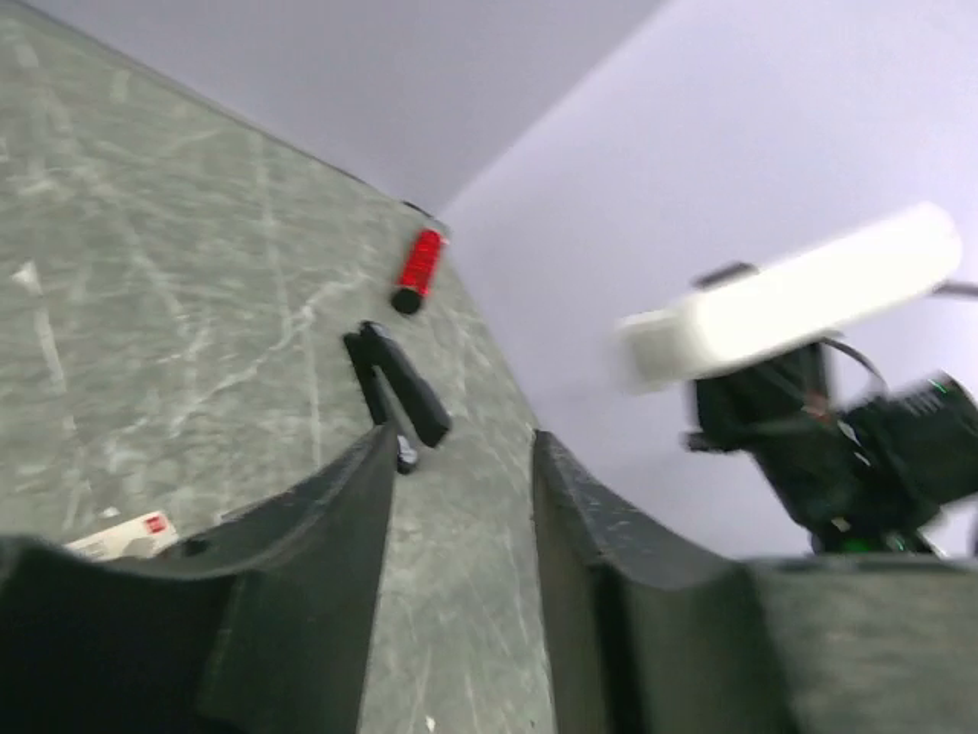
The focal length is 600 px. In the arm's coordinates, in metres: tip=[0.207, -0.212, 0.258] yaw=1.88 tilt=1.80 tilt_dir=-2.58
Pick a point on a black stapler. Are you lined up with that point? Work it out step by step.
Black stapler: pixel (410, 383)
Going straight down, the gripper lands: below the image
Error right in the image ≈ 0.101 m
Error up in the image ≈ 0.335 m
Image right, in the arm's axes = (cos(yaw), sin(yaw)) = (cos(1.88), sin(1.88)) = (-0.304, 0.953)
Image up, in the arm's axes = (-sin(yaw), cos(yaw)) = (-0.953, -0.304)
Move = error right × image right + error up × image up = 0.101 × (-0.304, 0.953) + 0.335 × (-0.953, -0.304) = (-0.350, -0.006) m
New position = tip + move = (0.207, -0.212) + (-0.350, -0.006) = (-0.143, -0.218) m
Length of the move = √((-0.350)² + (-0.006)²) = 0.350 m
Lined up (within 0.02 m)? 0.350 ≥ 0.02, so no
